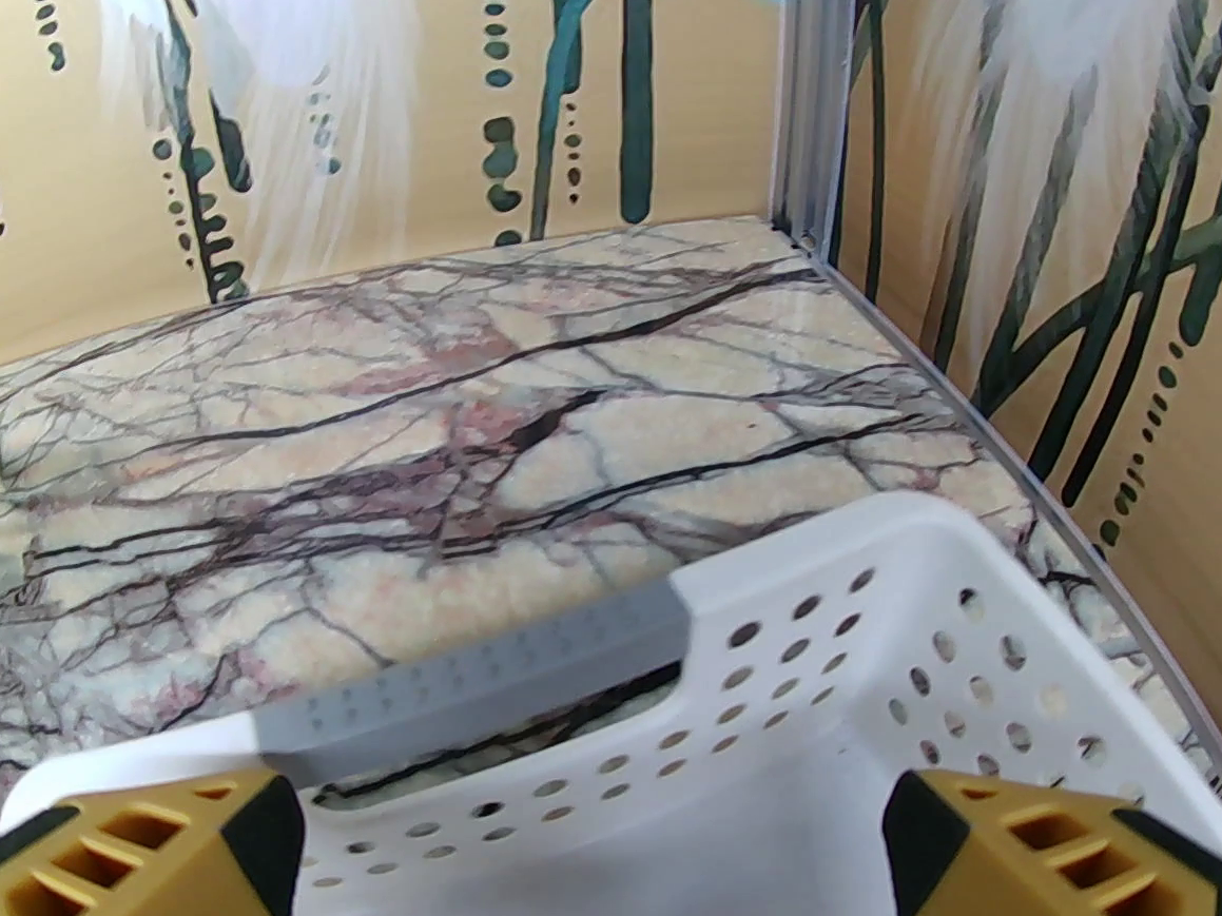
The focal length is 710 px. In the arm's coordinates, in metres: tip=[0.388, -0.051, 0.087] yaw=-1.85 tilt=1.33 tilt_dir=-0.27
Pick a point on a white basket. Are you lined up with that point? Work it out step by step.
White basket: pixel (870, 641)
Where the gripper would land if it went straight down: (618, 880)
Gap right in the image ≈ 0.061 m
Gap up in the image ≈ 0.047 m
Image right, in the arm's axes = (cos(yaw), sin(yaw)) = (cos(-1.85), sin(-1.85)) = (-0.276, -0.961)
Image up, in the arm's axes = (-sin(yaw), cos(yaw)) = (0.961, -0.276)
Move = gap right × image right + gap up × image up = 0.061 × (-0.276, -0.961) + 0.047 × (0.961, -0.276) = (0.028, -0.072) m
New position = tip + move = (0.388, -0.051) + (0.028, -0.072) = (0.416, -0.123) m
Length of the move = √(0.028² + (-0.072)²) = 0.077 m
Lined up (within 0.02 m)? 0.077 ≥ 0.02, so no
